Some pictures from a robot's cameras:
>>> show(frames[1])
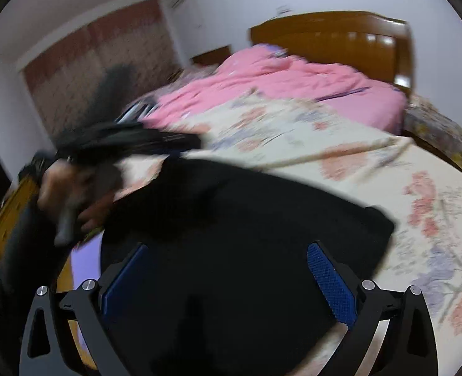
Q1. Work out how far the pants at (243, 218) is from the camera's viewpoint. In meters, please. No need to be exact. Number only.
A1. 0.18

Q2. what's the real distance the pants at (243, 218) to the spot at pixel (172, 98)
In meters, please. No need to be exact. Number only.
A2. 1.16

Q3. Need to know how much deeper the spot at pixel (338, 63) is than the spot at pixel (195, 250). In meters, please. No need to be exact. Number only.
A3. 0.96

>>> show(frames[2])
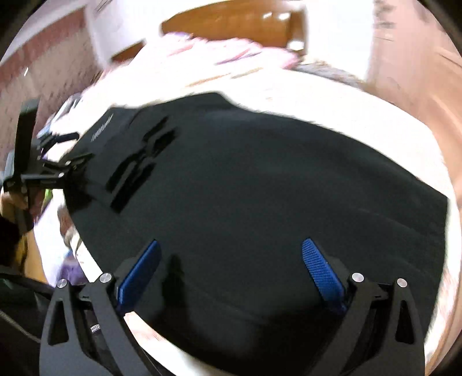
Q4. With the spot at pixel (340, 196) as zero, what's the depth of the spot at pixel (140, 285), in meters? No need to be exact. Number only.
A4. -0.06

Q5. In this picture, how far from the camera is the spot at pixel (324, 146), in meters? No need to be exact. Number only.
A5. 0.17

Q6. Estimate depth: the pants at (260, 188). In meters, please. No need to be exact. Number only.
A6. 0.16

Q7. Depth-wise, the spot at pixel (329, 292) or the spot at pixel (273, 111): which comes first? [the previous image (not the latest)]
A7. spot at pixel (329, 292)

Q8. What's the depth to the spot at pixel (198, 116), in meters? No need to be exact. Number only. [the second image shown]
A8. 0.24

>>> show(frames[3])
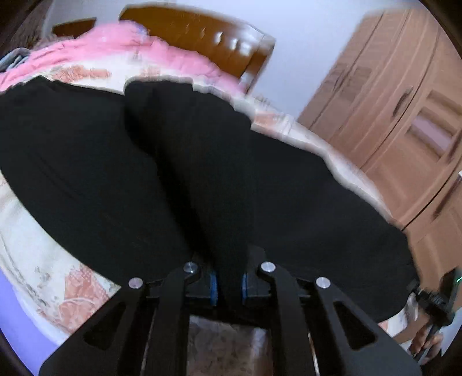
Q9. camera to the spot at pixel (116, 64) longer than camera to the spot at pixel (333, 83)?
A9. Nope

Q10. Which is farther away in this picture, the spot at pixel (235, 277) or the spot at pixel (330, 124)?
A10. spot at pixel (330, 124)

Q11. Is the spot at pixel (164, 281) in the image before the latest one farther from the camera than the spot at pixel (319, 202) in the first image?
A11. Nope

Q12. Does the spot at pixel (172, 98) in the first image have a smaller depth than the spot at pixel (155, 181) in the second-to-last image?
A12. Nope

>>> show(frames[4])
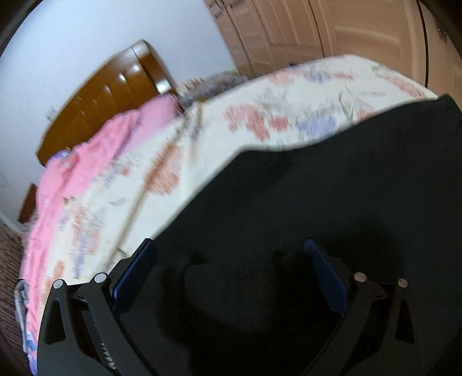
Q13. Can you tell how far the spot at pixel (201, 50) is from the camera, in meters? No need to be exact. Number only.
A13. 1.20

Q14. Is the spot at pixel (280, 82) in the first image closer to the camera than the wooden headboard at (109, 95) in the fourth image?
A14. Yep

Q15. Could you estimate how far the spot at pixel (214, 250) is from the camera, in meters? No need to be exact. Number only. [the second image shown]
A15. 0.13

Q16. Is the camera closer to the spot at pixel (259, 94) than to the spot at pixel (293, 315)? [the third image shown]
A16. Nope

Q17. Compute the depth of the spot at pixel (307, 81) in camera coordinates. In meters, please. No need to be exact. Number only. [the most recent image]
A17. 0.28

